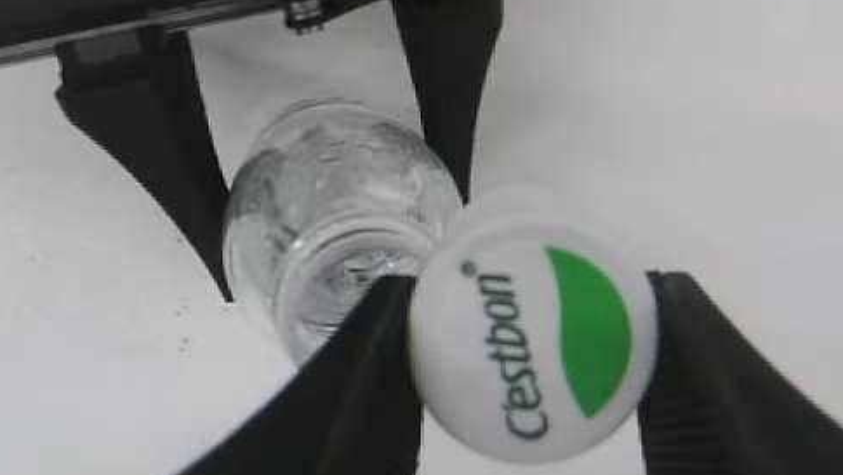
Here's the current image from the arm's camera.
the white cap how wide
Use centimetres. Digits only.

3.0

